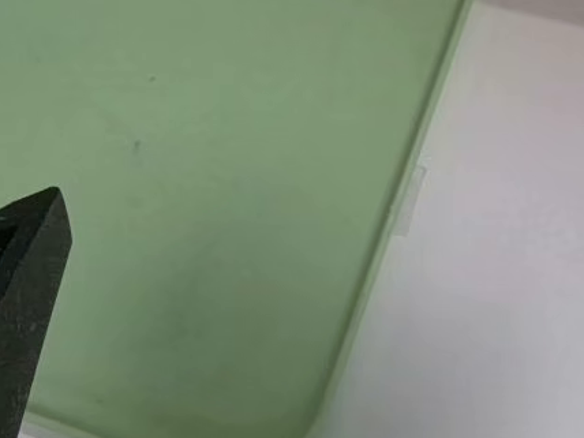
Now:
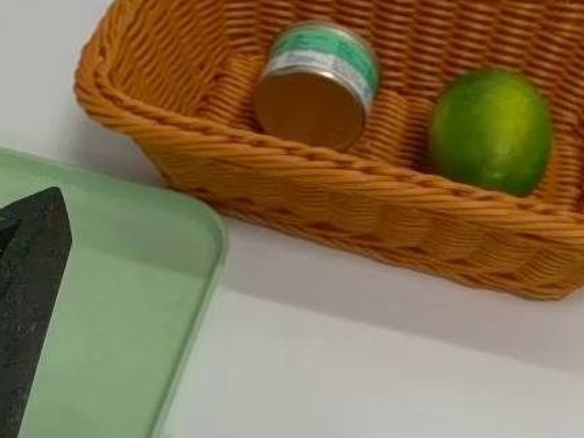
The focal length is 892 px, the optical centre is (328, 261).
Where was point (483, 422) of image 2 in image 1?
out of view
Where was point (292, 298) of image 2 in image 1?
[562, 13]
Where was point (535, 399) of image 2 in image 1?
out of view
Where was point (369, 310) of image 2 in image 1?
out of view
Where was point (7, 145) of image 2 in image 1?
out of view
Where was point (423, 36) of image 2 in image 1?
out of view
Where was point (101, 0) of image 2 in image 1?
out of view
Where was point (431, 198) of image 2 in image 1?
out of view
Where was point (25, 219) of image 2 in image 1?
on the gripper
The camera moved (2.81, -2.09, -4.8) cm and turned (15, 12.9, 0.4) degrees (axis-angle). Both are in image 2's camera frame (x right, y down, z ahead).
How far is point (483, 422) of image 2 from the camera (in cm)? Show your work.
In image 1: out of view, so can't triangulate
Estimated depth ≈ 42.3 cm
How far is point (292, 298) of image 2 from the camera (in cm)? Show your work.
In image 1: (562, 13)
Lens distortion: small
Corrected for the turn = (562, 13) rotated by (-15, -12.9, -0.4) degrees = (350, 257)
Disparity in x = 350 - 292 = 58 px
Pixels from centre = 350 - 328 = 22 px
Depth = (focal length · move right - pixels from centre · move ahead) / disparity = (892 · 2.81 - 22 · (-4.8)) / 58 = (2506.52 - (-105.6)) / 58 = 2612.12 / 58 = 45.0 cm
